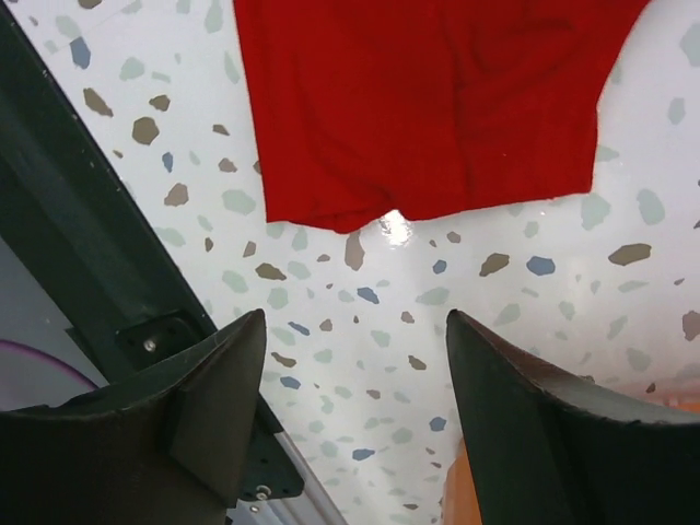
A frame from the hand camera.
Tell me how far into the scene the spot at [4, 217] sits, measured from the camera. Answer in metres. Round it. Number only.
0.29
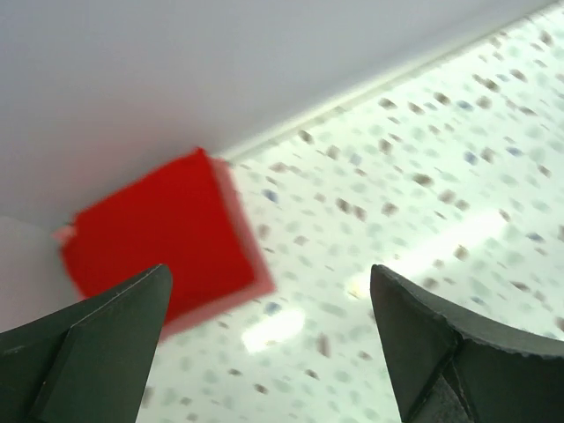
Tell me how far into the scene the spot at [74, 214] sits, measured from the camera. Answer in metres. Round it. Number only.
0.52
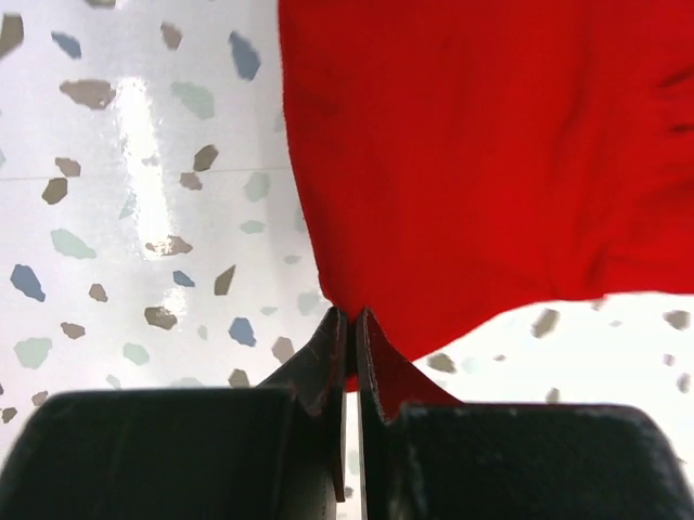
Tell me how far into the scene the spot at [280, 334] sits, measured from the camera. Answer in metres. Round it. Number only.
0.23
